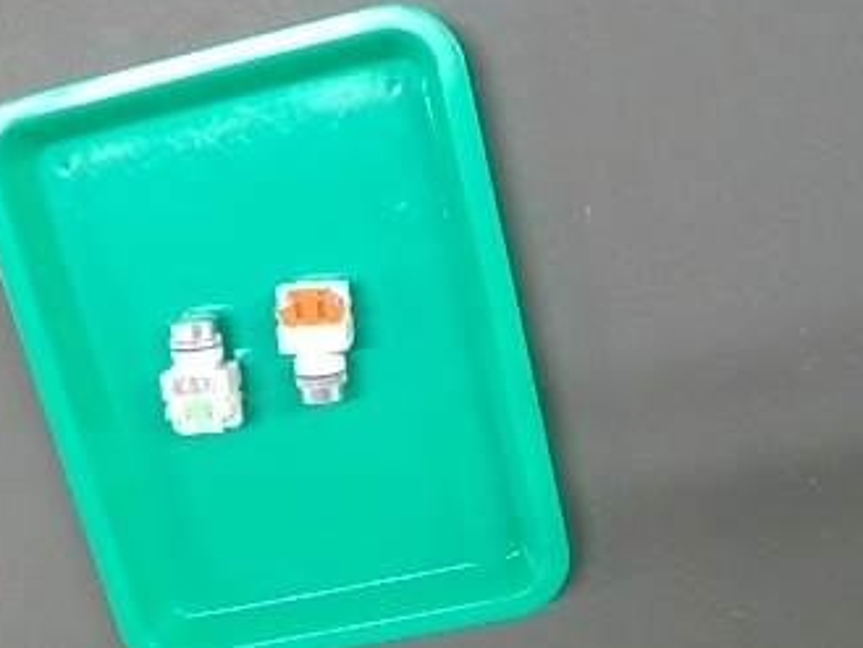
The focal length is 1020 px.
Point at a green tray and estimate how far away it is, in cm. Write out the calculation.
Location: (156, 192)
Edge pixels: (201, 53), (348, 643)
Apparent span = √((348 - 201)² + (643 - 53)²) = 608 px
True span ≈ 32.8 cm
Distance = focal length × true span / apparent span = 1020 × 32.8 / 608 = 55.0 cm
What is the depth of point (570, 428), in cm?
56.7
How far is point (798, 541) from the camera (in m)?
0.57
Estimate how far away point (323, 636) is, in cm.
58.2
